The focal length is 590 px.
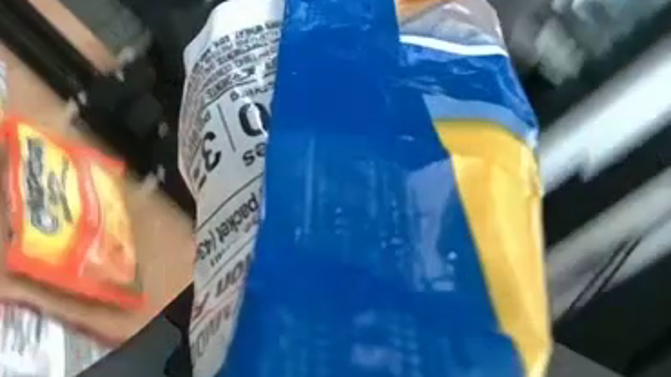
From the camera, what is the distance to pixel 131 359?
0.201 feet

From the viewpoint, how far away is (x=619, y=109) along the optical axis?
308.3 centimetres

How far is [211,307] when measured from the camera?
0.067 meters

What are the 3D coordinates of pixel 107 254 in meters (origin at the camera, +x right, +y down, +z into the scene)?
(-0.169, 0.049, 0.419)

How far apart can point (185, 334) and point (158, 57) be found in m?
0.525

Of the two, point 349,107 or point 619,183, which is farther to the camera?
point 619,183

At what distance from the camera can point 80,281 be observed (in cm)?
39.5

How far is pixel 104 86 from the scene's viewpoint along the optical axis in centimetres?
57.1

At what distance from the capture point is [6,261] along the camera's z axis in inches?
14.84

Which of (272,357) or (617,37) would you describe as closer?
(272,357)

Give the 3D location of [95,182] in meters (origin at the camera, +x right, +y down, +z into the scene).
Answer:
(-0.195, -0.005, 0.455)

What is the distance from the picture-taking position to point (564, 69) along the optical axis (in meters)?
3.313

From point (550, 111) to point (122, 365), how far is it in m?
3.498

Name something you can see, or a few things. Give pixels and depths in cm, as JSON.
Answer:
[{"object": "blue-and-yellow Maruchan packet", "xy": [369, 173], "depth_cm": 6.5}]

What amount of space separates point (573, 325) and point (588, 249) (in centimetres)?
45.0

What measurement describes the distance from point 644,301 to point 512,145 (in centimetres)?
320.3

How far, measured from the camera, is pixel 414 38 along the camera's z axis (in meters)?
0.077

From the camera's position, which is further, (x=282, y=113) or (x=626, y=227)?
(x=626, y=227)
